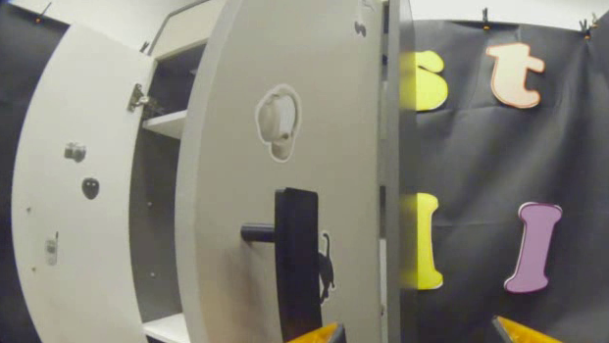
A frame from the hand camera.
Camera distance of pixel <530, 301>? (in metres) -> Approx. 0.626 metres.
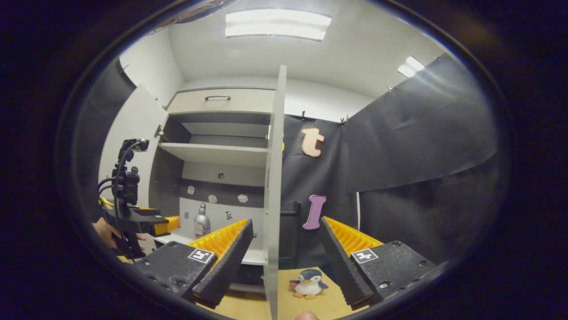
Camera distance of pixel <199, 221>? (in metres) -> Approx. 0.344 metres.
